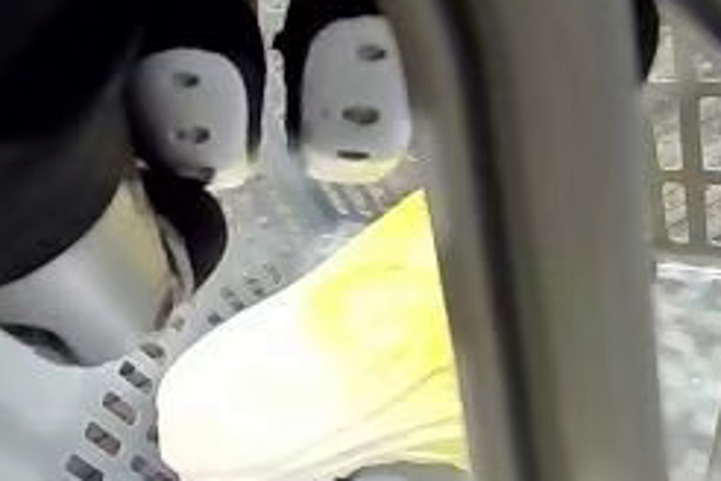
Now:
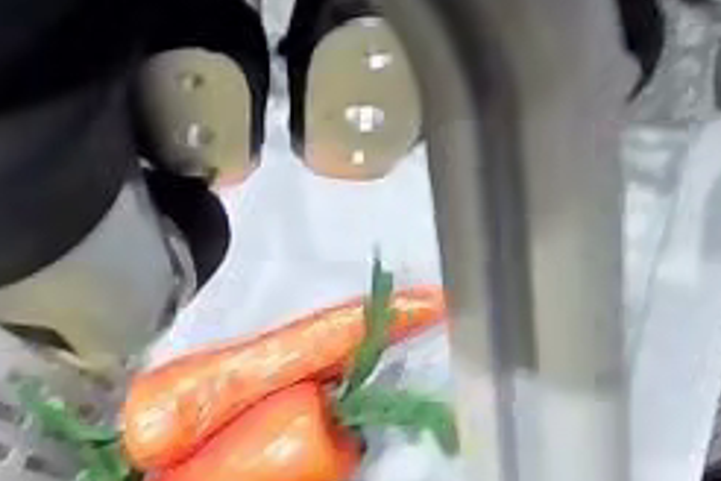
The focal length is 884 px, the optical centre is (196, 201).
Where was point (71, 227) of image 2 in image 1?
on the gripper
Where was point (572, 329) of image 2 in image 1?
moved
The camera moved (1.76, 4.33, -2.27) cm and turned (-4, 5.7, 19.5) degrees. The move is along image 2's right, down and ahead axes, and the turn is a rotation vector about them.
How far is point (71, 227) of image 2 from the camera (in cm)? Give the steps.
Match in image 1: it moves with the camera, so can't triangulate
Estimated depth: about 8.1 cm
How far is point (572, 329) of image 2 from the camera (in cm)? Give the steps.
Match in image 1: it moved, so can't triangulate
Estimated depth: about 7.2 cm
